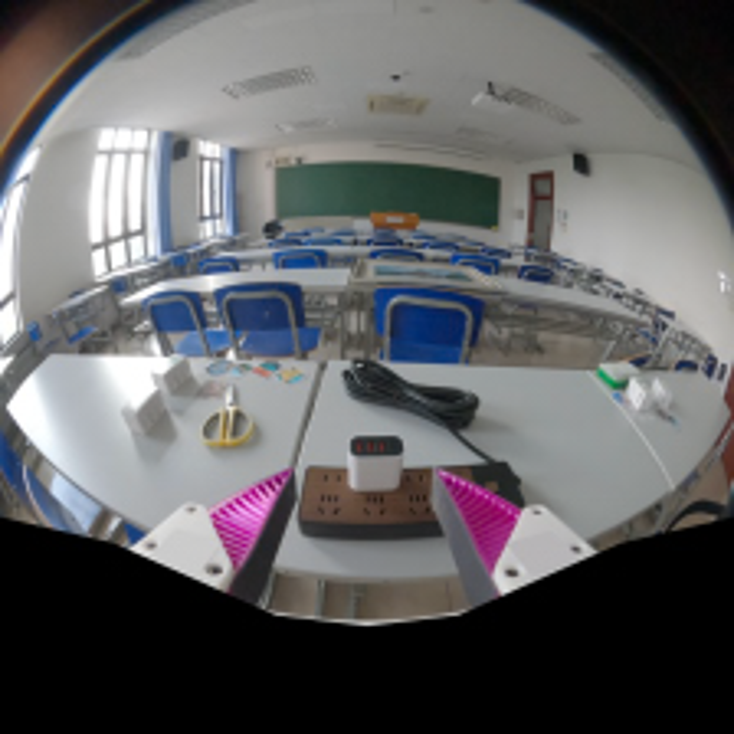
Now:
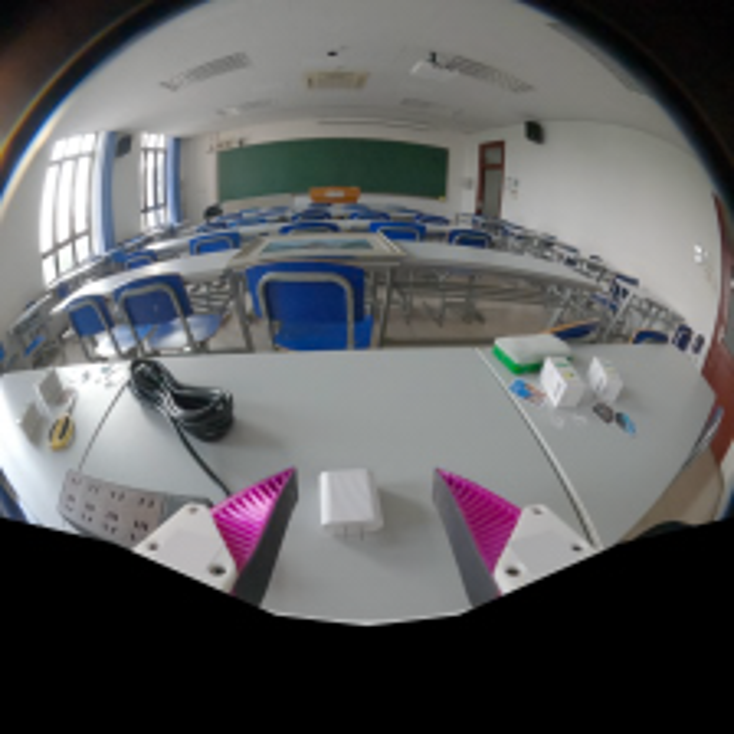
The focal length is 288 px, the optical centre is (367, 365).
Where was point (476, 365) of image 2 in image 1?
[589, 382]
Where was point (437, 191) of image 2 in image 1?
[490, 221]
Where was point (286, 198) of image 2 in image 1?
[347, 220]
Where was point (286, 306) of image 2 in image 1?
[410, 327]
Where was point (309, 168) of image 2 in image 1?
[368, 192]
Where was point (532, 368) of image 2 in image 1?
[622, 384]
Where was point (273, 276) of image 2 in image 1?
[403, 299]
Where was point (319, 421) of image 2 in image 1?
[524, 414]
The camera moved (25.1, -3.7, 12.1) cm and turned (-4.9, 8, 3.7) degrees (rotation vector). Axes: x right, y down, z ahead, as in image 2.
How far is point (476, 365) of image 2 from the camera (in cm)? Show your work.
Same point in image 1: (589, 382)
Lens distortion: too large to triangulate
Depth by eye ~ 43.5 cm
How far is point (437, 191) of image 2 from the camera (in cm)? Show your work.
Same point in image 1: (490, 221)
Lens distortion: too large to triangulate
Depth by eye ~ 594.3 cm
